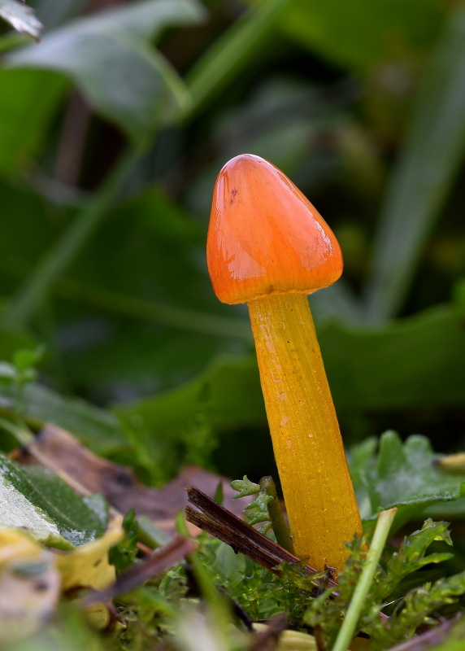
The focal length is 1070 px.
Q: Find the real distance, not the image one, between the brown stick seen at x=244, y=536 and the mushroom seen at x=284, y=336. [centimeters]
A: It comes to 2.9 cm.
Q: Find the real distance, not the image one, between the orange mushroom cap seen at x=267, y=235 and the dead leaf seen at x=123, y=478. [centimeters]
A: It comes to 6.9 cm.
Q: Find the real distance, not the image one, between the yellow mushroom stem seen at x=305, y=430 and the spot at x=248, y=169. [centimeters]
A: It comes to 3.8 cm.
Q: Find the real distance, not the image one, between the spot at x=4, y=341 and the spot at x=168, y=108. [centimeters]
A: It comes to 7.5 cm.
